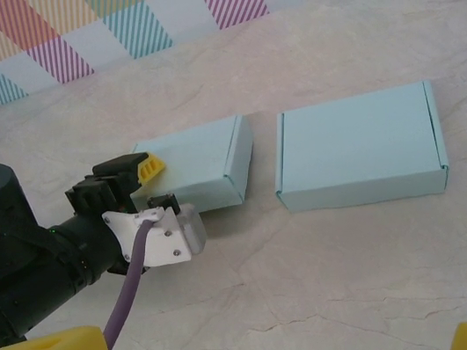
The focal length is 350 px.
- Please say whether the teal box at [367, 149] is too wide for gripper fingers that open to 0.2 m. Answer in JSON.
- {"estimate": false}
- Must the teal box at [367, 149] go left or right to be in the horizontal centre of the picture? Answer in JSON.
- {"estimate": "left"}
